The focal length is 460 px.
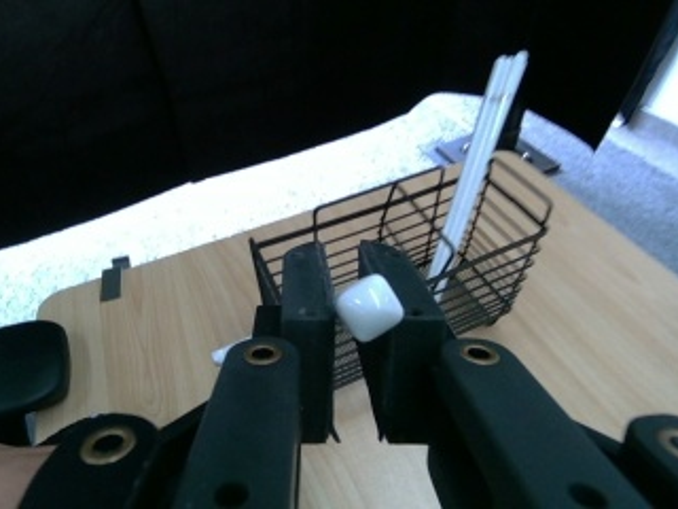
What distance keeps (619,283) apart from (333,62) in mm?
1085

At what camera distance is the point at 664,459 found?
0.181ft

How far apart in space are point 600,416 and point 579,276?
0.148m

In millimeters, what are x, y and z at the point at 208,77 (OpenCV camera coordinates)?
(-335, -453, 1150)

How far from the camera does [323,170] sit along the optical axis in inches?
64.65

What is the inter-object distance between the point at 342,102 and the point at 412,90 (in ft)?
0.940

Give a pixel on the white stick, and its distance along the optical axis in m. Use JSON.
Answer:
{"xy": [486, 149], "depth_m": 0.372}

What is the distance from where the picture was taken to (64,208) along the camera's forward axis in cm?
116.3

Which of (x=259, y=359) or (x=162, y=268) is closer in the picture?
(x=259, y=359)

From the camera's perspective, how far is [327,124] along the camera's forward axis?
1471 mm

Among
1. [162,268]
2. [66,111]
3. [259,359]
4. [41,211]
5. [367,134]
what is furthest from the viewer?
[367,134]

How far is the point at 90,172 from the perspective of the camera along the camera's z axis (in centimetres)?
113.5

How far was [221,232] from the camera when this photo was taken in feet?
4.754

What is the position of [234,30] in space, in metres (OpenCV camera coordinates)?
(-0.260, -0.552, 1.113)

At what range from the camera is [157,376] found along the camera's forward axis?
1.313 ft

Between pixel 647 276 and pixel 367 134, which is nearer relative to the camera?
pixel 647 276

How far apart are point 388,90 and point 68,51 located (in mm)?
954

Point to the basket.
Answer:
(496,249)

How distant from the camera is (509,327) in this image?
434mm
